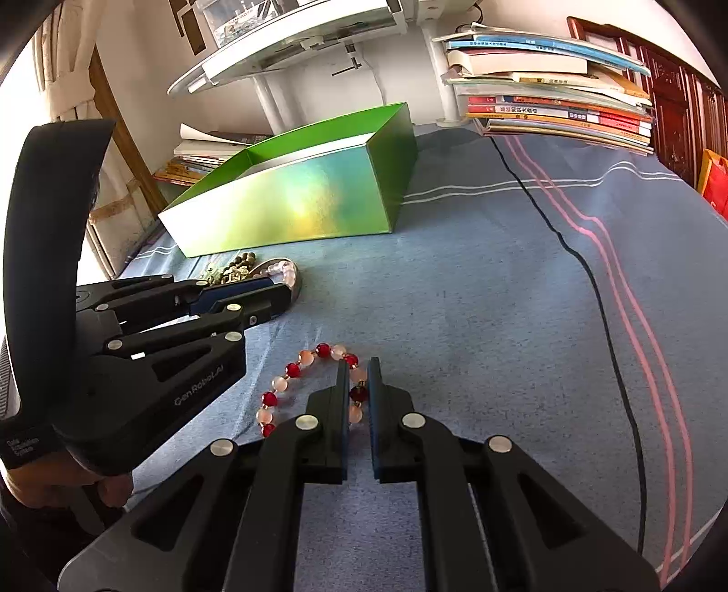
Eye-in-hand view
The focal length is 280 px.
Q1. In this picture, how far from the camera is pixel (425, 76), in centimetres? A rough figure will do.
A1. Approximately 42 centimetres

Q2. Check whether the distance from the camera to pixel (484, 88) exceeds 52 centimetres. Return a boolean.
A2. False

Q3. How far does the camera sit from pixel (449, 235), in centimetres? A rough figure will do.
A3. Approximately 19 centimetres

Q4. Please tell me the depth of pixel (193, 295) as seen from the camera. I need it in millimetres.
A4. Approximately 141 millimetres

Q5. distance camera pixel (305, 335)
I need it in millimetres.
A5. Approximately 163 millimetres

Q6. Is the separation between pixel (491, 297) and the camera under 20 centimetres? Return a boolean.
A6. True

